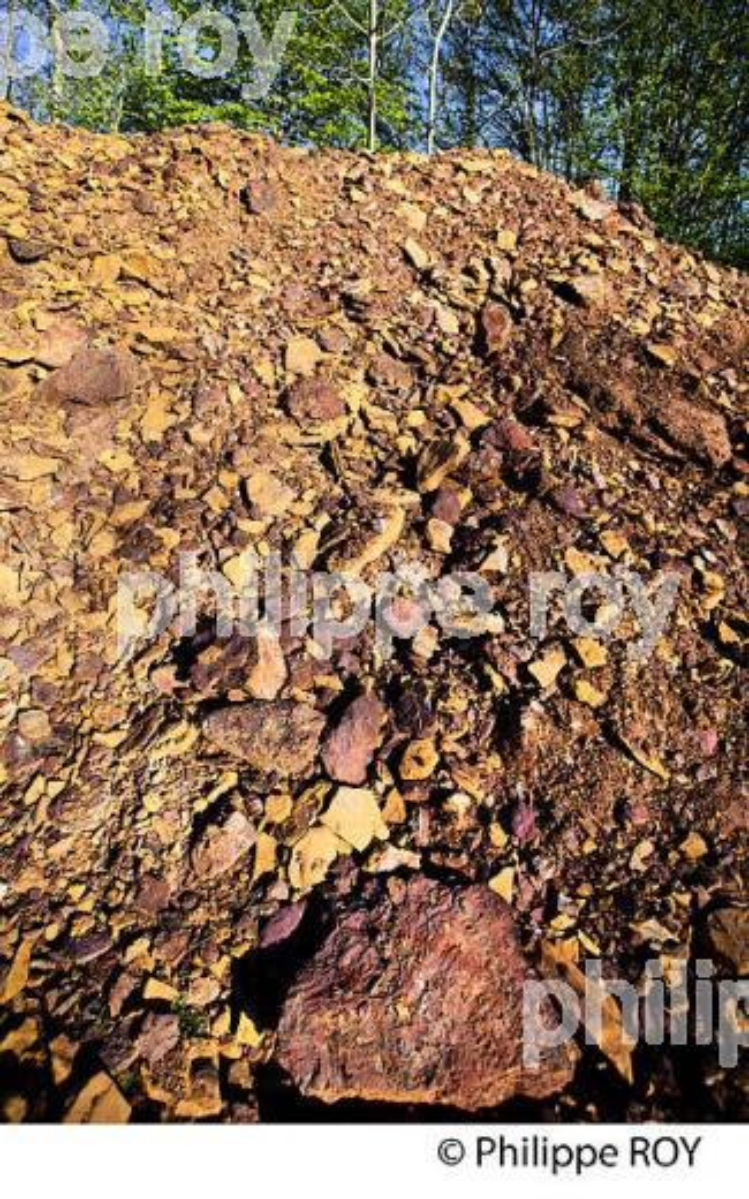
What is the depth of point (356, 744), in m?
2.06
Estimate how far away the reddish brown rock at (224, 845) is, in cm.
185.3
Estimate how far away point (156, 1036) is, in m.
1.56
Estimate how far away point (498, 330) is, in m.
3.31
